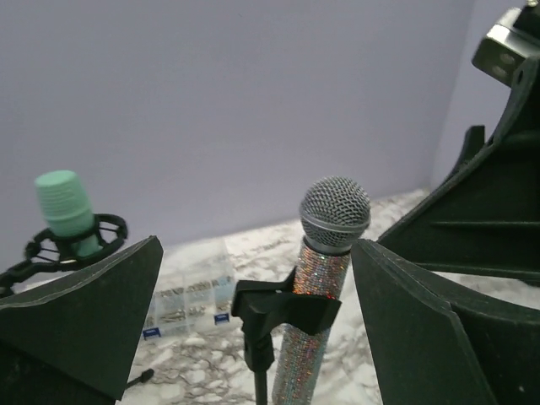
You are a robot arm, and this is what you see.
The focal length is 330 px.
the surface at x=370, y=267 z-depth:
0.124 m
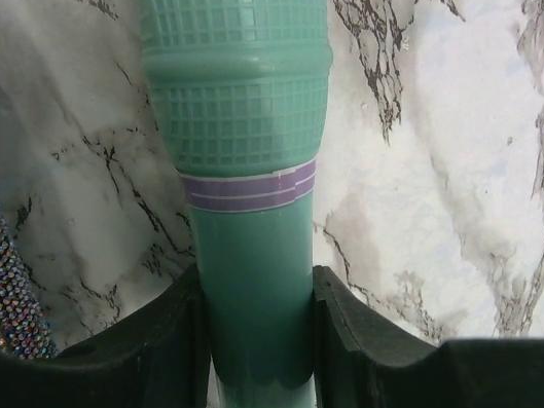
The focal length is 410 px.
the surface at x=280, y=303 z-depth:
0.106 m
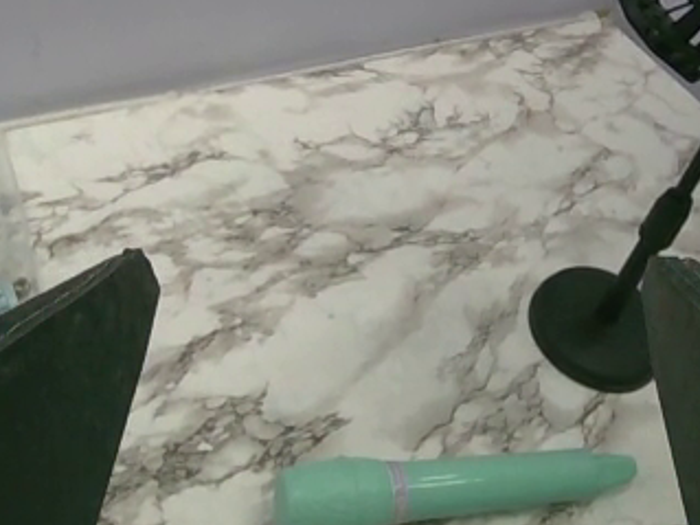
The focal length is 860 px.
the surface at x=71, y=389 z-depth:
0.122 m
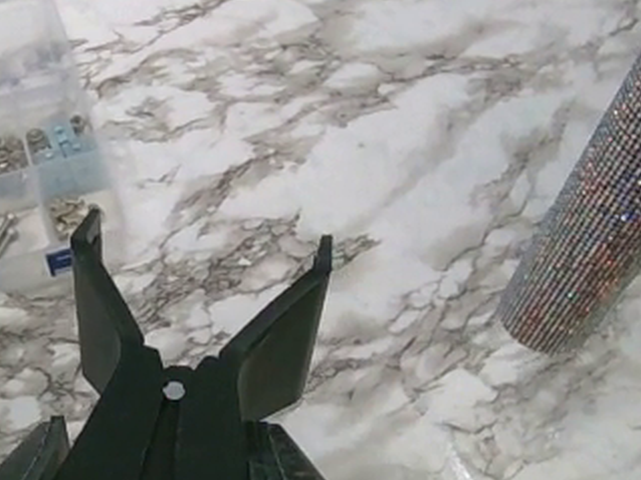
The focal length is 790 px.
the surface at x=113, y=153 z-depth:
0.556 m
